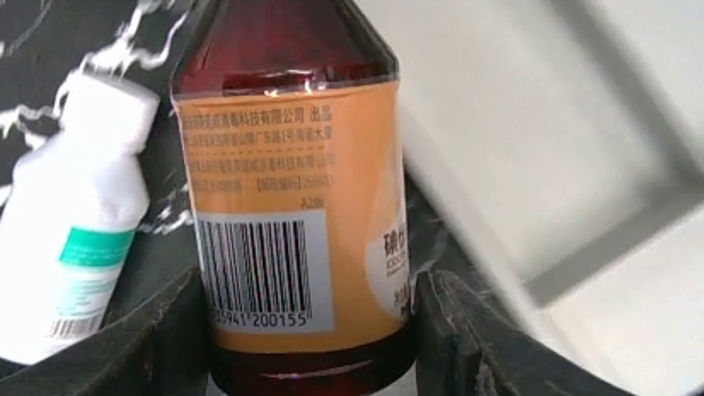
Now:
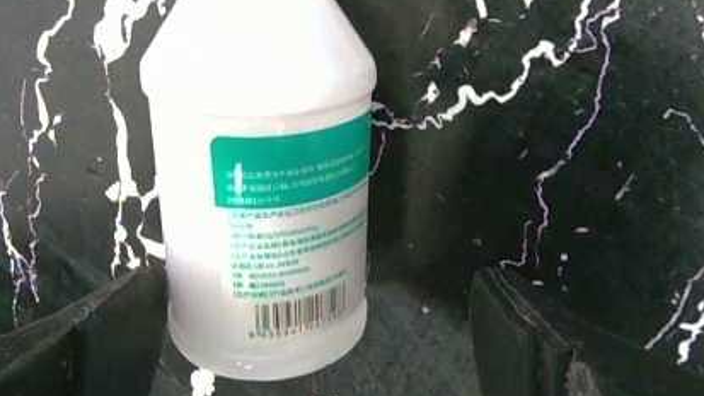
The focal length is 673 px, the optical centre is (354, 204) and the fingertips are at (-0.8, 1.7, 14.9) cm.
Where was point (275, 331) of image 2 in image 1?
[59, 338]
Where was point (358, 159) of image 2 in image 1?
[125, 250]
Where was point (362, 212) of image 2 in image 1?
[116, 278]
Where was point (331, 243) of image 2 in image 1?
[102, 291]
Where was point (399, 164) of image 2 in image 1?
[140, 252]
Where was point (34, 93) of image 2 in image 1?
out of view
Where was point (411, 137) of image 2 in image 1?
[150, 237]
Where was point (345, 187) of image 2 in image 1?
[115, 263]
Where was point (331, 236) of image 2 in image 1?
[103, 287]
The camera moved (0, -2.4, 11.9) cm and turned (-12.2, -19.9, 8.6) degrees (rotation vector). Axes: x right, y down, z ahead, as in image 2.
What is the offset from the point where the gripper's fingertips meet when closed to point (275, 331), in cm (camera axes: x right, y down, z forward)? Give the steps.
Same point in image 1: (59, 338)
Lens distortion: small
Corrected for the turn = (59, 338) rotated by (12.2, 19.9, -8.6) degrees = (323, 209)
Shift in y = 209 - 331 = -122 px
Pixels from centre = 209 - 204 = 5 px
Depth = (focal length × move down - pixels from centre × move ahead) / shift = (673 × (-2.4) - 5 × 11.9) / (-122) = (-1615.2 - 59.5) / (-122) = -1674.7 / (-122) = 13.7 cm
Right of the camera = (x - centre x) × depth / focal length = (275 - 354) × 13.7 / 673 = -1.6 cm
Down from the camera = (y - centre y) × depth / focal length = (331 - 204) × 13.7 / 673 = 2.6 cm
From the fingertips = (right, down, depth) - fingertips = (-1.6, 2.6, 13.7) - (-0.8, 1.7, 14.9) = (-0.8, 0.9, -1.2) cm
Is that point where the fingertips would close? yes
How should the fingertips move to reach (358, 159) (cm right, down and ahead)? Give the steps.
Same point in image 1: (125, 250)
Lens distortion: too large to triangulate
Depth by eye ≈ 13.0 cm
Right of the camera = (x - centre x) × depth / focal length = (358 - 354) × 13.0 / 673 = 0.1 cm
Down from the camera = (y - centre y) × depth / focal length = (159 - 204) × 13.0 / 673 = -0.9 cm
From the fingertips = (right, down, depth) - fingertips = (0.1, -0.9, 13.0) - (-0.8, 1.7, 14.9) = (0.9, -2.6, -1.9) cm
Is that point where the fingertips would close? no
